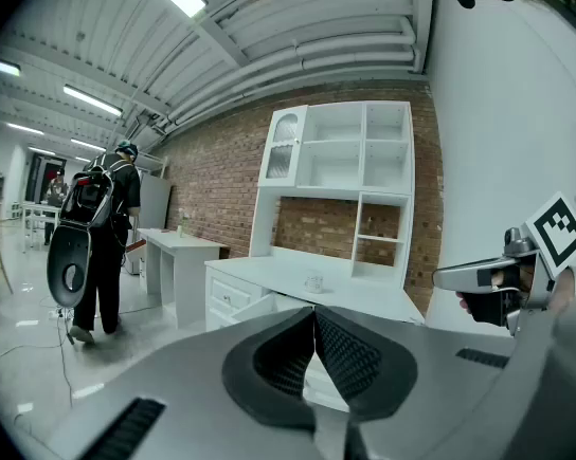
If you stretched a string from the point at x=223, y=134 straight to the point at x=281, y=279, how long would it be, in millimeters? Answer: 2072 millimeters
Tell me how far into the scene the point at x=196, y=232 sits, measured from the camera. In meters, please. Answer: 1.967 meters
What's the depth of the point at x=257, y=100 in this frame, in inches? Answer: 67.5 inches
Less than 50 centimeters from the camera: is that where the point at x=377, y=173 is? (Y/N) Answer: N
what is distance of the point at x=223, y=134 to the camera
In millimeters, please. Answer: 1902 millimeters
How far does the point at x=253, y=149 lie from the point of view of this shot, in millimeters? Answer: 1633 millimeters
